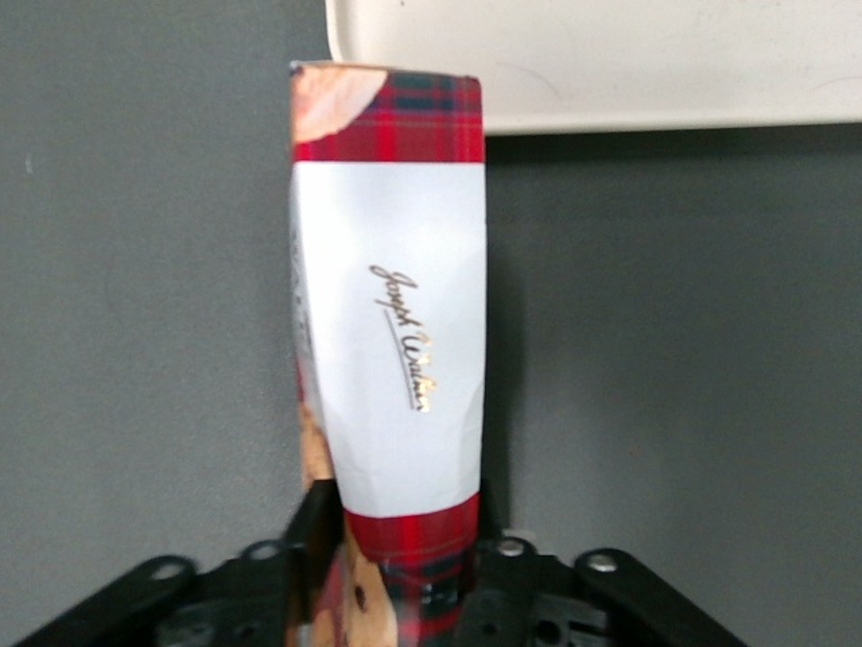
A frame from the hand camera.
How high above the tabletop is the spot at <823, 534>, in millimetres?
0 millimetres.
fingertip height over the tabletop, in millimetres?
31 millimetres.
